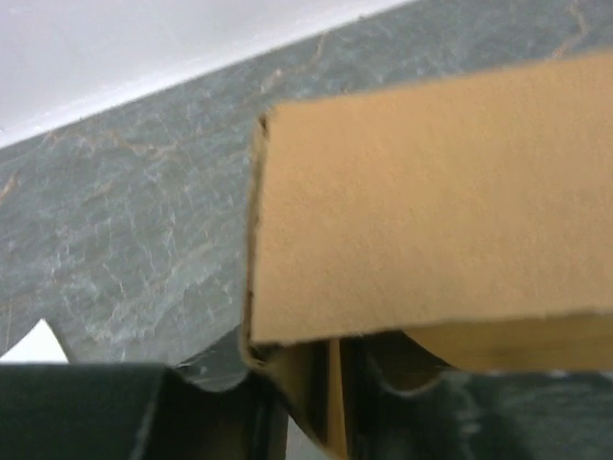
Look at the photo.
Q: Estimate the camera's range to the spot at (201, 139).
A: 15.5 in.
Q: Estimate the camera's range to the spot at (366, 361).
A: 3.2 in.
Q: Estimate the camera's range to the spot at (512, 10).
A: 16.1 in.
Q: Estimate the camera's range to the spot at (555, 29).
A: 15.0 in.
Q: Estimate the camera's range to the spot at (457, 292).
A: 2.9 in.
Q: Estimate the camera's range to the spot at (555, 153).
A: 3.2 in.
